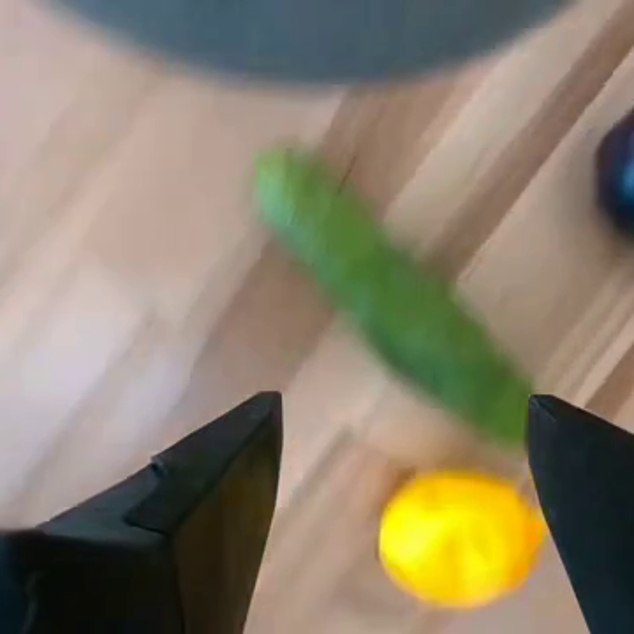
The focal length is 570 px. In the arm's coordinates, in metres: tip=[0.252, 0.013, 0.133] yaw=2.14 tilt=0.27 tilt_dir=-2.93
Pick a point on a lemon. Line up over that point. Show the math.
Lemon: pixel (457, 532)
Going straight down, the gripper lands at: (358, 338)
Error right in the image ≈ 0.039 m
Error up in the image ≈ -0.077 m
Image right, in the arm's axes = (cos(yaw), sin(yaw)) = (cos(2.14), sin(2.14)) = (-0.539, 0.842)
Image up, in the arm's axes = (-sin(yaw), cos(yaw)) = (-0.842, -0.539)
Move = error right × image right + error up × image up = 0.039 × (-0.539, 0.842) + (-0.077) × (-0.842, -0.539) = (0.044, 0.074) m
Goal = tip + move = (0.252, 0.013) + (0.044, 0.074) = (0.296, 0.087) m
Length of the move = √(0.044² + 0.074²) = 0.086 m
Lined up already (within 0.02 m)? 0.086 ≥ 0.02, so no
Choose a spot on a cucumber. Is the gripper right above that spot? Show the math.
Cucumber: pixel (395, 317)
Going straight down, the gripper lands at: (358, 338)
Error right in the image ≈ 0.014 m
Error up in the image ≈ 0.009 m
Image right, in the arm's axes = (cos(yaw), sin(yaw)) = (cos(2.14), sin(2.14)) = (-0.539, 0.842)
Image up, in the arm's axes = (-sin(yaw), cos(yaw)) = (-0.842, -0.539)
Move = error right × image right + error up × image up = 0.014 × (-0.539, 0.842) + 0.009 × (-0.842, -0.539) = (-0.015, 0.007) m
Goal = tip + move = (0.252, 0.013) + (-0.015, 0.007) = (0.237, 0.020) m
Length of the move = √((-0.015)² + 0.007²) = 0.017 m
Lined up (within 0.02 m)? 0.017 < 0.02, so yes
